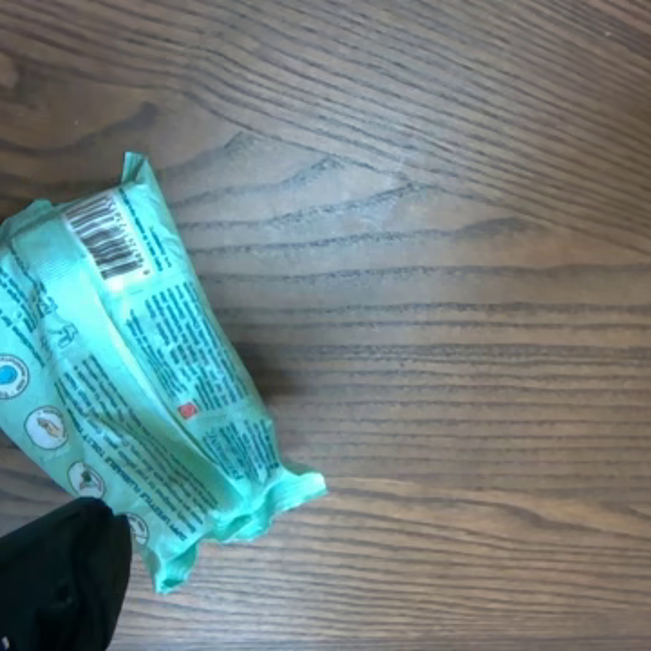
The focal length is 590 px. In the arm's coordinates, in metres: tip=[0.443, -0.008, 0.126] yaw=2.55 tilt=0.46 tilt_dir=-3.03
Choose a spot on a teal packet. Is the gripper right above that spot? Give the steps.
Teal packet: pixel (62, 319)
Going straight down, the gripper lands at: (268, 361)
Error right in the picture ≈ -0.062 m
Error up in the picture ≈ 0.024 m
Picture right, in the arm's axes = (cos(yaw), sin(yaw)) = (cos(2.55), sin(2.55)) = (-0.830, 0.558)
Picture up, in the arm's axes = (-sin(yaw), cos(yaw)) = (-0.558, -0.830)
Move = error right × picture right + error up × picture up = -0.062 × (-0.830, 0.558) + 0.024 × (-0.558, -0.830) = (0.038, -0.055) m
Target = tip + move = (0.443, -0.008) + (0.038, -0.055) = (0.481, -0.063) m
Distance to move = √(0.038² + (-0.055)²) = 0.067 m
Lined up (within 0.02 m)? 0.067 ≥ 0.02, so no
